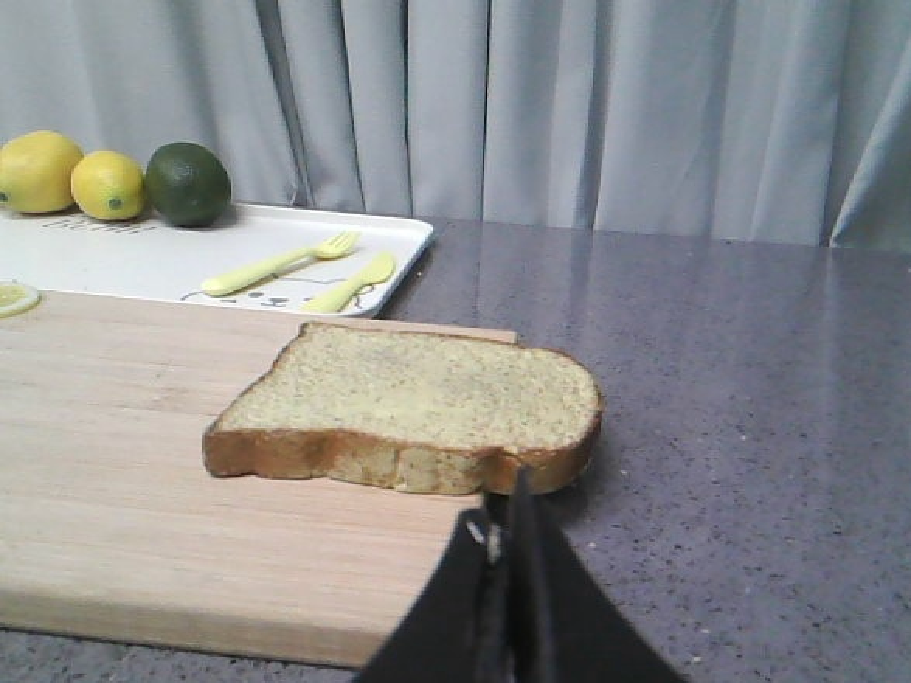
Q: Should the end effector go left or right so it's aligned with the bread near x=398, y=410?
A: left
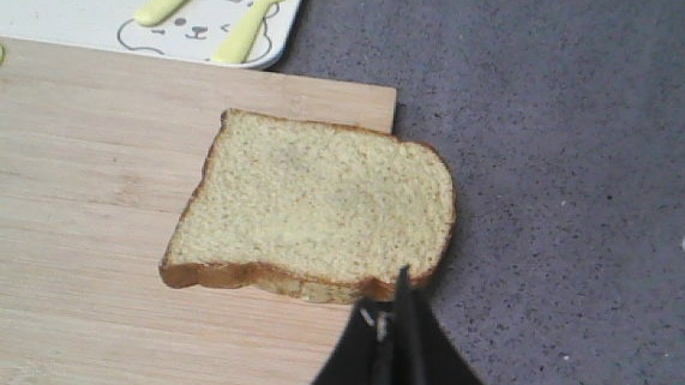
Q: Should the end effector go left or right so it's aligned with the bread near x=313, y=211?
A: left
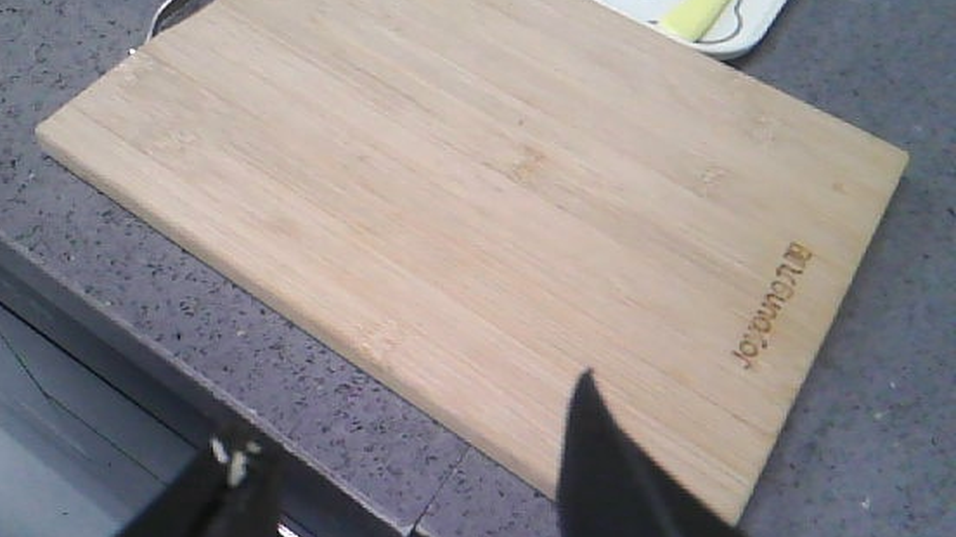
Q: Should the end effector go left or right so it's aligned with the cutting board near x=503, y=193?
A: right
